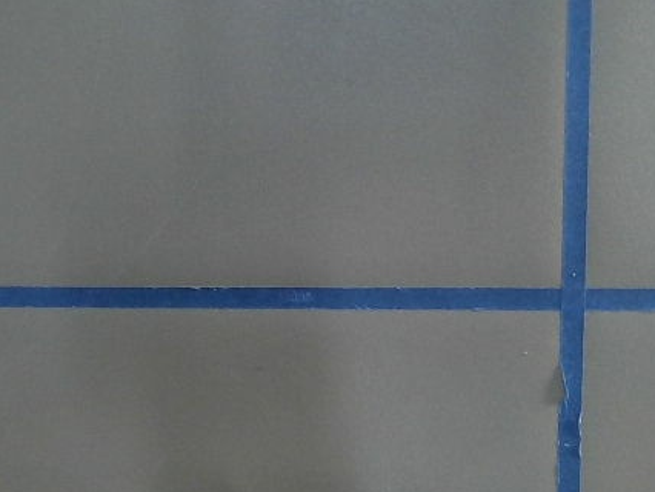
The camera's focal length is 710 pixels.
Depth reading at pixel (176,179)?
Maybe 32.9 centimeters.

Distance of pixel (0,245) from the lens?
Approximately 33.5 centimeters.

If I'm looking through this camera, how far away is pixel (134,385)?
The depth is 33.0 centimeters.

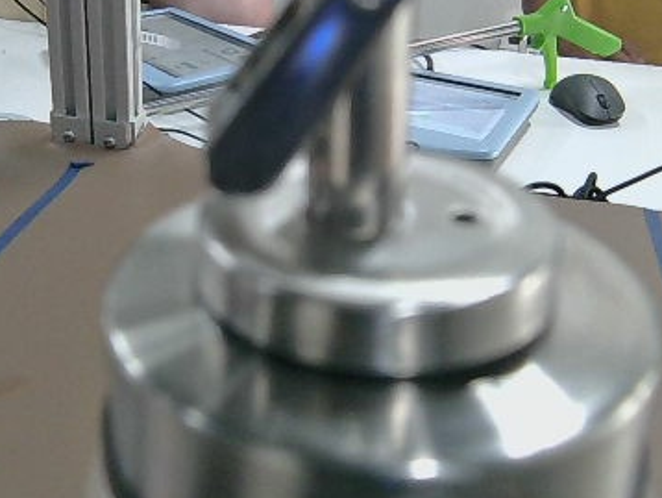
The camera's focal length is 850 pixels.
Depth reading at pixel (526,124)?
Maybe 97.5 centimeters.

Distance of pixel (135,197) from the lens?
Approximately 57.3 centimeters.

If I'm looking through this camera, how far away is pixel (424,237)?
The depth is 14.4 centimeters.

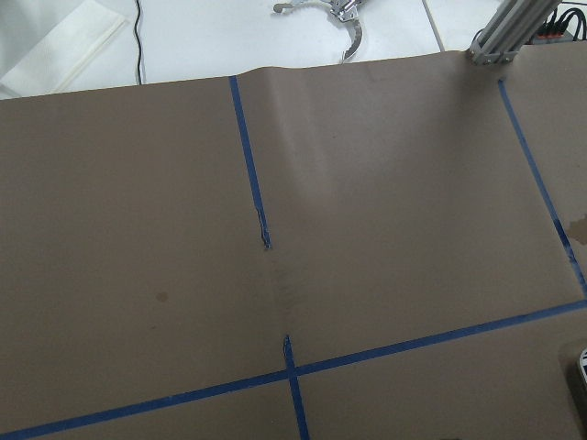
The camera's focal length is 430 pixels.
Depth reading at pixel (563,377)?
Maybe 51.7 centimeters.

Distance of pixel (304,338) from the lens?
Approximately 49.6 centimeters.

If I'm looking through this camera, how far away is pixel (270,357)?
The depth is 48.5 centimeters.

